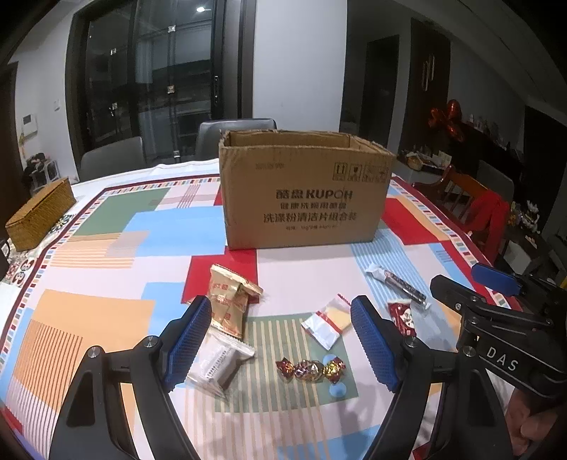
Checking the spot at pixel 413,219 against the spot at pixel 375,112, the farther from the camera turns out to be the spot at pixel 375,112.
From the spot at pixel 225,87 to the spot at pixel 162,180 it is 1046mm.
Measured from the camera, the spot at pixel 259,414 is 145mm away.
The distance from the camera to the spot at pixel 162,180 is 547mm.
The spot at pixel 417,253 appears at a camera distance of 324mm.
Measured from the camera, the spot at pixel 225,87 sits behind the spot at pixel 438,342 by 965mm.
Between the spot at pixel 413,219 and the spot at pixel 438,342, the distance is 297mm.
